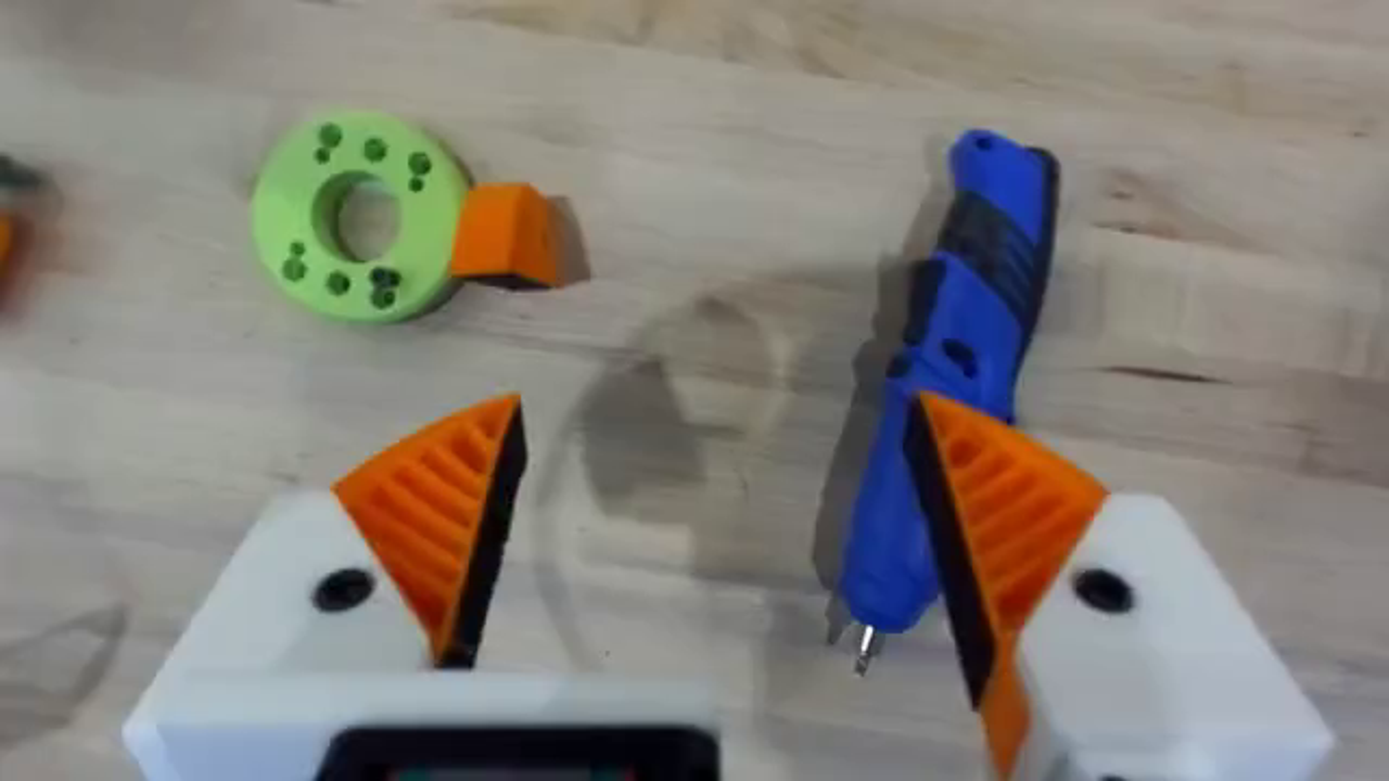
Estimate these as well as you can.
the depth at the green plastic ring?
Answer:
Roughly 323 millimeters from the viewpoint.
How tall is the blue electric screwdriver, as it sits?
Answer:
I'd say 44 millimeters.
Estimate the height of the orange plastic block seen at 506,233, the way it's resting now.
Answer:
It stands 67 millimeters high.
